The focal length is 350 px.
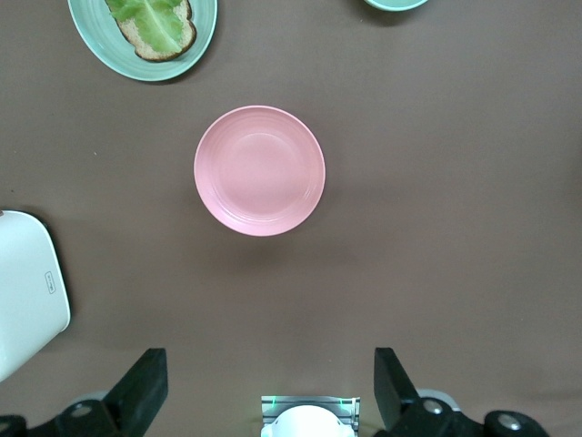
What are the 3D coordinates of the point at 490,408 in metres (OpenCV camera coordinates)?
(0.386, 0.365, 0.686)

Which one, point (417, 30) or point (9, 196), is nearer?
point (417, 30)

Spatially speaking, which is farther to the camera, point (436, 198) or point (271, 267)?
point (271, 267)

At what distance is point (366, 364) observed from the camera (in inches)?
26.04

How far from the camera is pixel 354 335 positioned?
25.29 inches

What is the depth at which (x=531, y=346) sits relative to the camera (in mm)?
642

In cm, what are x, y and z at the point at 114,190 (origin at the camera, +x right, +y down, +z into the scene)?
(-29.3, -5.1, 57.1)

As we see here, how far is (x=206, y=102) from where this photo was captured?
52.8 centimetres

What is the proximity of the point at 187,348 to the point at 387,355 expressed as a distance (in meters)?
0.601

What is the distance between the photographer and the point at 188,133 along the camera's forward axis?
1.777 ft

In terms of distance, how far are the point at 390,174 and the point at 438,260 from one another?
0.174 metres

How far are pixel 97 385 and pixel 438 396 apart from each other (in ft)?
2.193

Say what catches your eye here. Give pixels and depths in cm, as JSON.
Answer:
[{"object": "pink plate", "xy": [259, 169], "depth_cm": 55.4}]

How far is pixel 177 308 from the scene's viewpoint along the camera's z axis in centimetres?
63.3

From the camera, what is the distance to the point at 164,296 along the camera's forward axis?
62.7cm

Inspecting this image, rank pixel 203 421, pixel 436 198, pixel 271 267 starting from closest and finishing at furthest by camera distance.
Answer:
1. pixel 436 198
2. pixel 271 267
3. pixel 203 421

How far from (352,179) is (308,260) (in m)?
0.155

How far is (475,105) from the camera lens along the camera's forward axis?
0.519 metres
